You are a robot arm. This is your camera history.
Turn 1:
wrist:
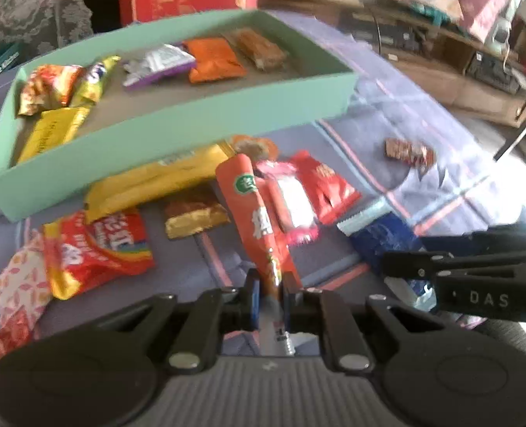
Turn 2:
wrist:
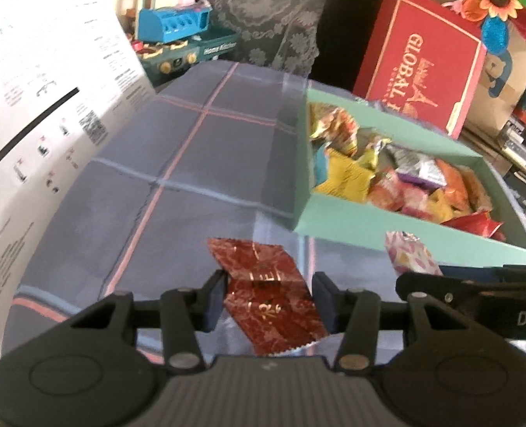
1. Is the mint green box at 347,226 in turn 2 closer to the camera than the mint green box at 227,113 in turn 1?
No.
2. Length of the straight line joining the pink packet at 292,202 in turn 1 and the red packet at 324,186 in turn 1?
Around 0.051 m.
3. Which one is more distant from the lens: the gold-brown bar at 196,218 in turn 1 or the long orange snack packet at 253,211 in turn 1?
The gold-brown bar.
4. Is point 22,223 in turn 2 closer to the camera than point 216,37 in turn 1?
Yes.
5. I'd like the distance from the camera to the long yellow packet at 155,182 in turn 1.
Around 0.208 m.
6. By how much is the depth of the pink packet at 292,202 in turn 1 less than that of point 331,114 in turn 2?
0.172 m.
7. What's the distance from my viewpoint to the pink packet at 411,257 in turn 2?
Around 0.173 m.
